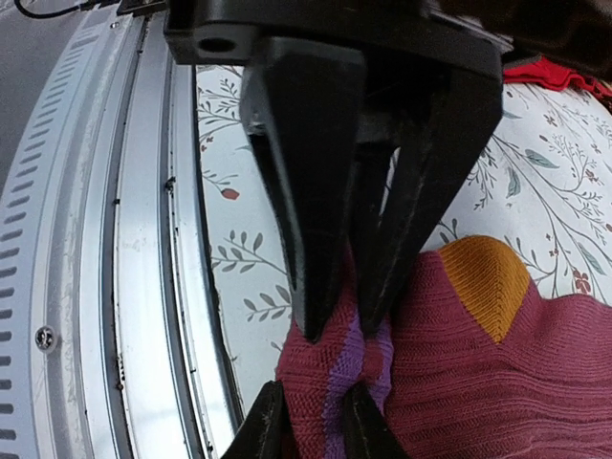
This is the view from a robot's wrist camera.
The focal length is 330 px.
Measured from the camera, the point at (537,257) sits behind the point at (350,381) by 5.9 centimetres.
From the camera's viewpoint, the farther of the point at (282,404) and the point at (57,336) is the point at (57,336).
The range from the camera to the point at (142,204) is 14.0 centimetres.
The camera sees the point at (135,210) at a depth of 13.8 centimetres.
